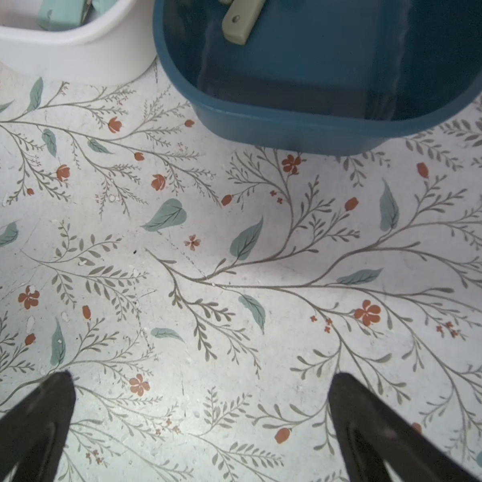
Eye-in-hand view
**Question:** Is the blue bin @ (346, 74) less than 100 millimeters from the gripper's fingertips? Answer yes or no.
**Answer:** No.

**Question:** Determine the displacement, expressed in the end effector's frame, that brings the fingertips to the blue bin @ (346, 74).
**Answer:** Right 99 millimeters, up 98 millimeters, forward 155 millimeters.

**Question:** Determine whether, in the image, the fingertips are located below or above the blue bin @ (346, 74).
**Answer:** Below.

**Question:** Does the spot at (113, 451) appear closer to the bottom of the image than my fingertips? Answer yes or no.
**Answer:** Yes.

